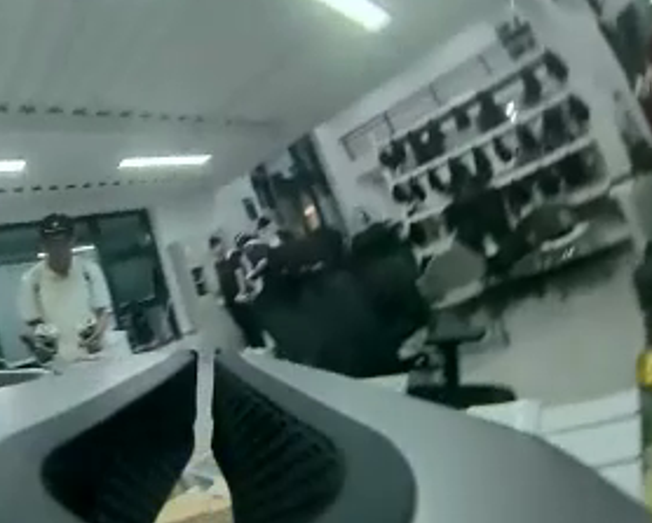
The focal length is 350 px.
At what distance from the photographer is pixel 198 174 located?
16.218 ft

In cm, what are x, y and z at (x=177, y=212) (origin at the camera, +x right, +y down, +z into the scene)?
(-217.2, -68.4, 487.5)

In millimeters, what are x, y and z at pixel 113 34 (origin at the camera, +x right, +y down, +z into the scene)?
(-1425, -1583, 1824)

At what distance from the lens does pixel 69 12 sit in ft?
4.753

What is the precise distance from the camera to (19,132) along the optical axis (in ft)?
7.316

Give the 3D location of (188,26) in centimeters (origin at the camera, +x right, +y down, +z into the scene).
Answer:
(-95.4, -175.8, 213.1)

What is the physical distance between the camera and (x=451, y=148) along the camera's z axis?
3.417m

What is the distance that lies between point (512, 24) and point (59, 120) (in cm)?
495.4

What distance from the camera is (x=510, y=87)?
3.081 m

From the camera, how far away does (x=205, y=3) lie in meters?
1.962

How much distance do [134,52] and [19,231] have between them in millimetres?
3390

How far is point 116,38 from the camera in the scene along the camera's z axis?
1882mm

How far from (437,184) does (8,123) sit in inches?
160.22

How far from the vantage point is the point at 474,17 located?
3829 millimetres

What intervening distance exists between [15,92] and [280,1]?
7.544ft

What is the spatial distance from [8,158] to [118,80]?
5.111 ft

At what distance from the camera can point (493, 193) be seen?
321.5cm
